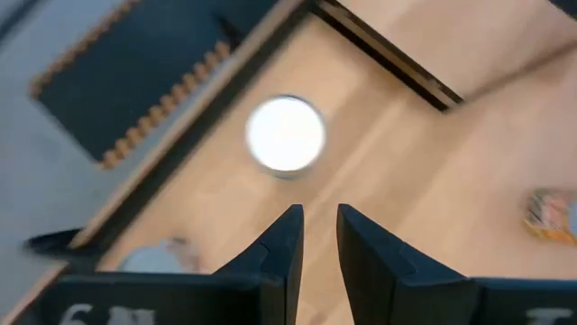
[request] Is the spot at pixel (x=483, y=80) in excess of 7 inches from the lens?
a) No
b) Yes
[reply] b)
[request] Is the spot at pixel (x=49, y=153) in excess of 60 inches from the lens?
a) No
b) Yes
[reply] a)
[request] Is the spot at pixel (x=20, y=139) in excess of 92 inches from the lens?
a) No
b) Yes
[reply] a)
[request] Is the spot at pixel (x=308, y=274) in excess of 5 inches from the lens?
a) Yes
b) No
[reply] a)
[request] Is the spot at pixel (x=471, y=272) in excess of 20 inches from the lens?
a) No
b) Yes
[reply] a)
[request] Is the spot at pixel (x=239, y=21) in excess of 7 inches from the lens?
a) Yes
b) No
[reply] a)
